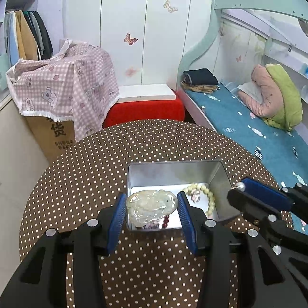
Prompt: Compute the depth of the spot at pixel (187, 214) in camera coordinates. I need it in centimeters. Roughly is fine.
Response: About 9 centimeters.

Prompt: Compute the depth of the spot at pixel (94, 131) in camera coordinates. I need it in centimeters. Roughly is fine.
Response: About 79 centimeters.

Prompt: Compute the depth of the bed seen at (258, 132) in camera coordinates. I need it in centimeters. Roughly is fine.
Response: About 91 centimeters.

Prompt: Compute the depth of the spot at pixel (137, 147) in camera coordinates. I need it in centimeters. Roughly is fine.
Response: About 32 centimeters.

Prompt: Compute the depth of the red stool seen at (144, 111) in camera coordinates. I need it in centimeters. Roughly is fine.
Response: About 123 centimeters.

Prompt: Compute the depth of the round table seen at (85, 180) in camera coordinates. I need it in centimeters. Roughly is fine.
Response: About 25 centimeters.

